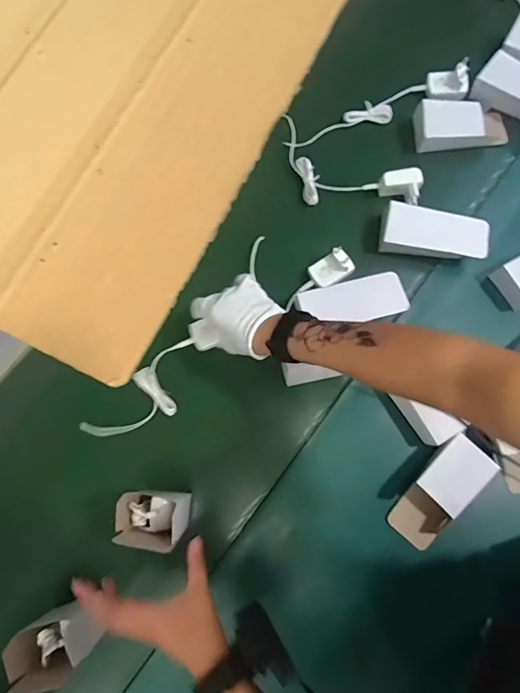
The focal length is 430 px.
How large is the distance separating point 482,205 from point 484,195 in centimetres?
1.6

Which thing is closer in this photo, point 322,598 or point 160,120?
point 160,120

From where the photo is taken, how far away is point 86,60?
197mm

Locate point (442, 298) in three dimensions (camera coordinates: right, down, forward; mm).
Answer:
(279, -73, 662)

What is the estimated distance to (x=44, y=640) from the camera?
1.592 ft

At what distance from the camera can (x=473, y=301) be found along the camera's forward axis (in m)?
0.654

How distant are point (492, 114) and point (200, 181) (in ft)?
2.366

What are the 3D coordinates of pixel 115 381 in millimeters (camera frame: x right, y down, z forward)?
(-60, 14, 179)

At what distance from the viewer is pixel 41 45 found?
0.661 ft

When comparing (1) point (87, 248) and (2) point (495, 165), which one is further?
(2) point (495, 165)

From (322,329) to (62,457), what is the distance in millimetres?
500

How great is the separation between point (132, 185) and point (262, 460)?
475 millimetres

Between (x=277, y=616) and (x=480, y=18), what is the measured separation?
1005mm

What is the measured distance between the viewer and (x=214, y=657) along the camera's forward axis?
1.388 feet

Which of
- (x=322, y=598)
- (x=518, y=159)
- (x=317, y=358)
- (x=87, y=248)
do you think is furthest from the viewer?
(x=518, y=159)

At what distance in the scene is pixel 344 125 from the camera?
0.692m

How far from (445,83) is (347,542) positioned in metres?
0.709

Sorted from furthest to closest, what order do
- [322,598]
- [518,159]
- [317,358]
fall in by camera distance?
[518,159], [322,598], [317,358]

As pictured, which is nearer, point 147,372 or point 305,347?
point 305,347

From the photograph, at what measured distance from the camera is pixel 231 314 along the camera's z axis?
0.498 meters

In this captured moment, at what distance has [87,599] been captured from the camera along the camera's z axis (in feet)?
1.407

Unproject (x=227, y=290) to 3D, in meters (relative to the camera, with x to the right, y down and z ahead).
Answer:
(-0.039, -0.068, 0.528)

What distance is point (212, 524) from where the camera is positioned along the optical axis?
58.5 cm
